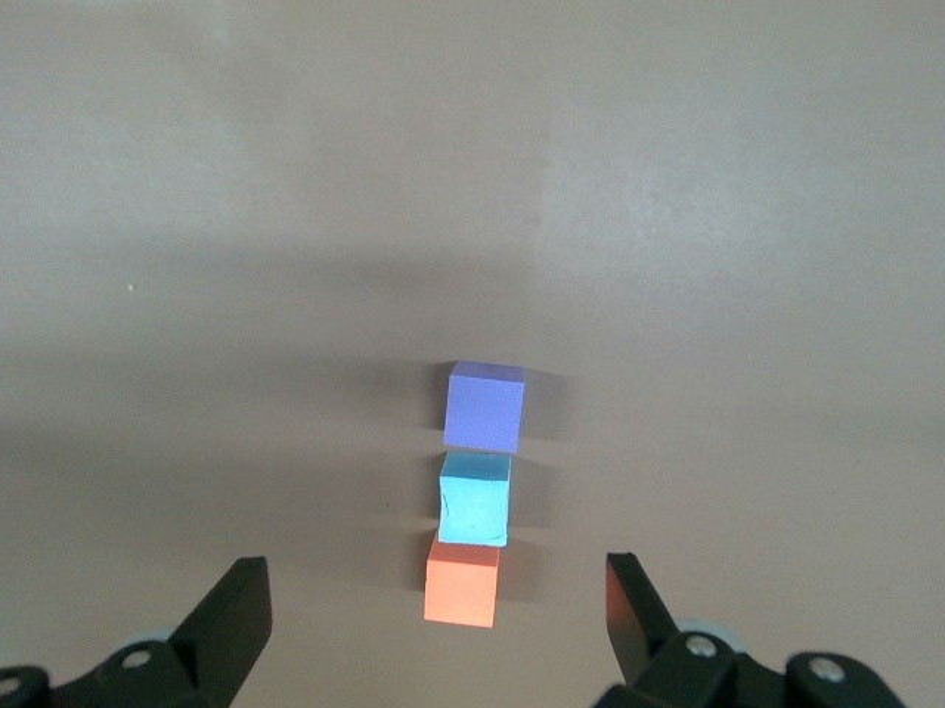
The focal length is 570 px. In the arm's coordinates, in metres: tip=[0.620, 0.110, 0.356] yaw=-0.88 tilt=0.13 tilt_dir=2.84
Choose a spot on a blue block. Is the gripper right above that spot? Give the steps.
Blue block: at (488, 391)
Spot straight below the gripper: (504, 348)
Gap right in the picture ≈ -0.011 m
Gap up in the picture ≈ -0.024 m
Picture right, in the arm's axes = (cos(yaw), sin(yaw)) = (cos(-0.88), sin(-0.88)) = (0.637, -0.771)
Picture up, in the arm's axes = (-sin(yaw), cos(yaw)) = (0.771, 0.637)
Move = gap right × picture right + gap up × picture up = -0.011 × (0.637, -0.771) + (-0.024) × (0.771, 0.637) = (-0.026, -0.007) m
Goal = tip + move = (0.620, 0.110) + (-0.026, -0.007) = (0.594, 0.103) m
Length of the move = √((-0.026)² + (-0.007)²) = 0.027 m
Lined up (within 0.02 m)? 0.027 ≥ 0.02, so no
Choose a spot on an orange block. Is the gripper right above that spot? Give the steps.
Orange block: at (461, 571)
Spot straight below the gripper: (504, 348)
Gap right in the picture ≈ -0.035 m
Gap up in the picture ≈ -0.187 m
Picture right, in the arm's axes = (cos(yaw), sin(yaw)) = (cos(-0.88), sin(-0.88)) = (0.637, -0.771)
Picture up, in the arm's axes = (-sin(yaw), cos(yaw)) = (0.771, 0.637)
Move = gap right × picture right + gap up × picture up = -0.035 × (0.637, -0.771) + (-0.187) × (0.771, 0.637) = (-0.166, -0.092) m
Goal = tip + move = (0.620, 0.110) + (-0.166, -0.092) = (0.454, 0.018) m
Length of the move = √((-0.166)² + (-0.092)²) = 0.190 m
Lined up (within 0.02 m)? 0.190 ≥ 0.02, so no
